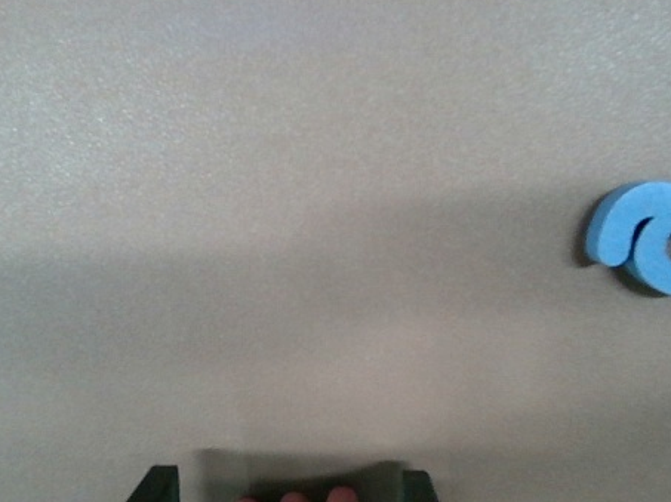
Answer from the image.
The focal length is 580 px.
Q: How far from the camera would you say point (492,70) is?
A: 0.142 m
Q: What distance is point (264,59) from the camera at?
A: 0.145 m
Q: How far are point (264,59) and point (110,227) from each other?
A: 0.059 m
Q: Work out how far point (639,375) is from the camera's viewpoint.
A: 0.148 m
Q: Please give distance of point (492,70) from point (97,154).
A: 0.102 m
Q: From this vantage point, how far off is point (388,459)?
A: 0.155 m
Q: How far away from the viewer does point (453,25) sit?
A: 0.141 m
